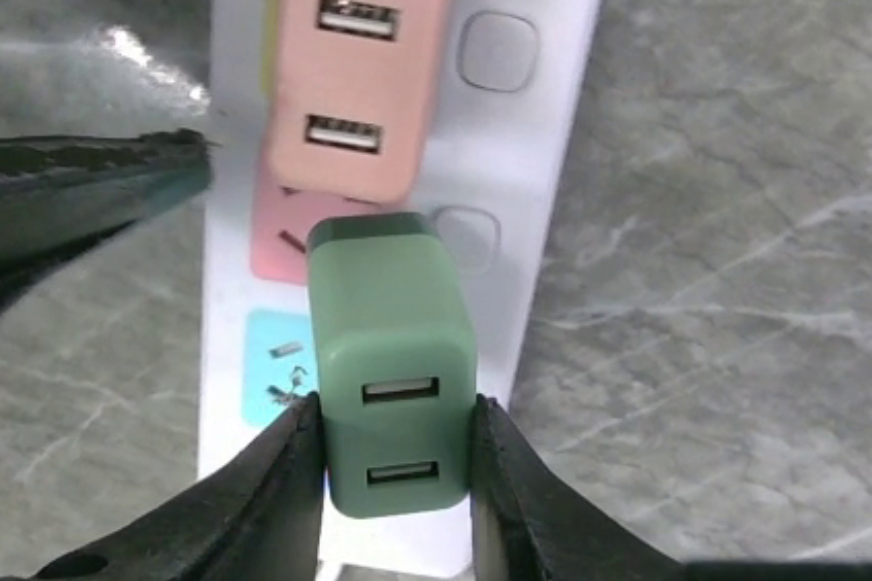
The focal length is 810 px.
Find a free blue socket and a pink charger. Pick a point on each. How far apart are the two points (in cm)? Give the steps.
Free blue socket: at (277, 365), depth ≈ 20.1 cm
Pink charger: at (349, 93), depth ≈ 12.7 cm
Difference across the image ≈ 5.3 cm
Depth difference = 20.1 - 12.7 = 7.4 cm
Total distance = sqrt(difference across the image^2 + depth difference^2) = sqrt(5.3^2 + 7.4^2) = 9.1 cm
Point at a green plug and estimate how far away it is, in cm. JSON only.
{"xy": [394, 365], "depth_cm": 12.8}
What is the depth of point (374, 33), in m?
0.124
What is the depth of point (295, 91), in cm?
12.8
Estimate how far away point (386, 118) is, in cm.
12.8
